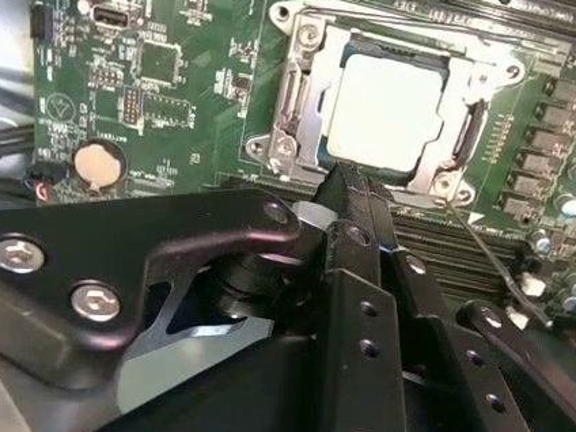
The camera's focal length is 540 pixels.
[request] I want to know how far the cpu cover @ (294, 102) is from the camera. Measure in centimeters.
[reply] 22 cm
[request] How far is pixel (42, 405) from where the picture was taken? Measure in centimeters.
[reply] 7 cm
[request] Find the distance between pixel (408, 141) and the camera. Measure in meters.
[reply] 0.22 m
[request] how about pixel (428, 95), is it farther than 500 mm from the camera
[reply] no
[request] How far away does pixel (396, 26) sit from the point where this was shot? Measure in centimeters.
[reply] 21 cm
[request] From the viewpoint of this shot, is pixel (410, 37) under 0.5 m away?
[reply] yes
